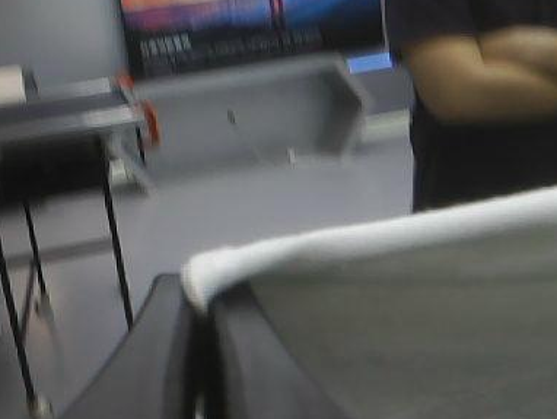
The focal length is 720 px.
How far apart are the surface at (x=286, y=399) and the surface at (x=50, y=178) in real space, point to point? -> Approx. 2.42 m
How far apart are the surface at (x=66, y=294) and the surface at (x=43, y=302) in real space, point to point? -> Approx. 0.11 m
How far apart are the surface at (x=207, y=302) and the surface at (x=83, y=173) in real space, point to point? -> Approx. 2.40 m
What's the distance from my viewpoint to the surface at (x=43, y=302)? -> Approx. 3.24 m
Report the depth value at the surface at (x=50, y=178). -> Approx. 2.38 m
Does the gap between the lens and the surface at (x=207, y=302) exceed 0.16 m? -> No
Tell me the distance between the camera and the surface at (x=286, y=399). -> Approx. 0.08 m
